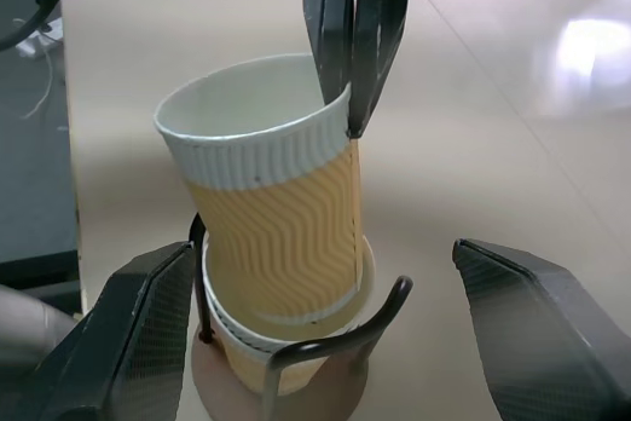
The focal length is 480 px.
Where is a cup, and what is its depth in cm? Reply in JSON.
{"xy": [266, 156], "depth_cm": 13.8}
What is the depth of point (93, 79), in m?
0.41
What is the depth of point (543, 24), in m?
0.54
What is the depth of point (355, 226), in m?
0.18
